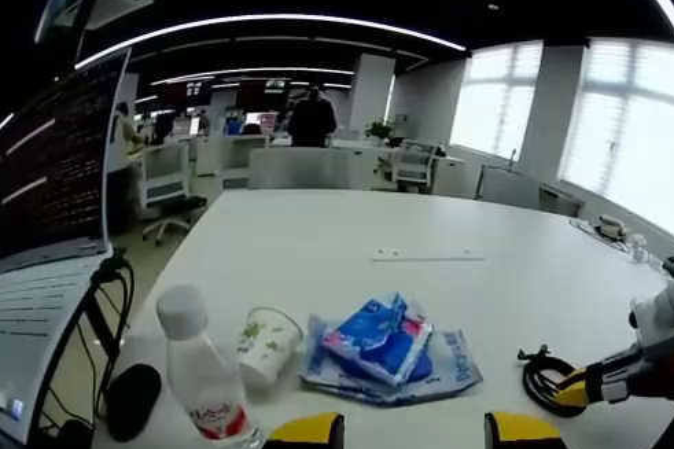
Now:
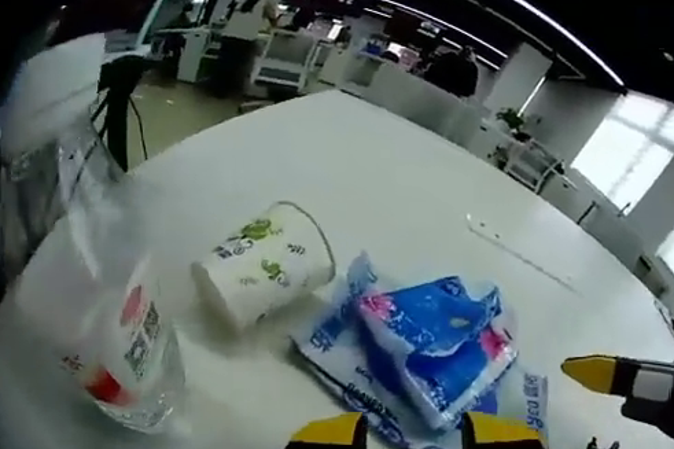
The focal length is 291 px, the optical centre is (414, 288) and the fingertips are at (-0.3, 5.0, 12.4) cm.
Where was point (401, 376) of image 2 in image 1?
[363, 367]
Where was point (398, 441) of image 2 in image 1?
[380, 401]
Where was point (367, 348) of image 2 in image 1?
[339, 362]
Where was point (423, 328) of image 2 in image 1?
[363, 338]
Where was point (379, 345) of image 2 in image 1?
[344, 357]
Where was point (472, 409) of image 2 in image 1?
[414, 367]
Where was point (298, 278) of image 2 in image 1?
[286, 344]
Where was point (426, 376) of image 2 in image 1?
[378, 361]
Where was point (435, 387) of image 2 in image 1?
[386, 364]
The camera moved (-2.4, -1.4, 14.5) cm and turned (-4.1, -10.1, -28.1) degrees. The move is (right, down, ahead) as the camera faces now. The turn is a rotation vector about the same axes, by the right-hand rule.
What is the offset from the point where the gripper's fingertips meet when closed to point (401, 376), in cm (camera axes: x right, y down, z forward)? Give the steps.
In image 1: (363, 367)
Lens distortion: small
Corrected for the turn = (363, 367) rotated by (4.1, 10.1, 28.1) degrees = (388, 324)
Parallax in y = 324 - 376 = -52 px
Pixels from centre = 324 - 288 = 36 px
Depth = (focal length * move down - pixels from centre * move ahead) / parallax = (291 * (-1.4) - 36 * 14.5) / (-52) = (-407.4 - 522) / (-52) = -929.4 / (-52) = 17.9 cm
Right of the camera ~ -0.9 cm
Down from the camera ~ 5.6 cm
From the fingertips = (right, down, depth) - fingertips = (-0.9, 5.6, 17.9) - (-0.3, 5.0, 12.4) = (-0.6, 0.6, 5.5) cm
If I closed now, would that point be between the fingertips? no
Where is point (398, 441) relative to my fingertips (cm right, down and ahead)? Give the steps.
In image 1: (380, 401)
Lens distortion: too large to triangulate
Depth by eye ~ 16.5 cm
Right of the camera ~ -1.0 cm
Down from the camera ~ 9.6 cm
From the fingertips = (right, down, depth) - fingertips = (-1.0, 9.6, 16.5) - (-0.3, 5.0, 12.4) = (-0.7, 4.6, 4.1) cm
If I closed now, would that point be between the fingertips? no
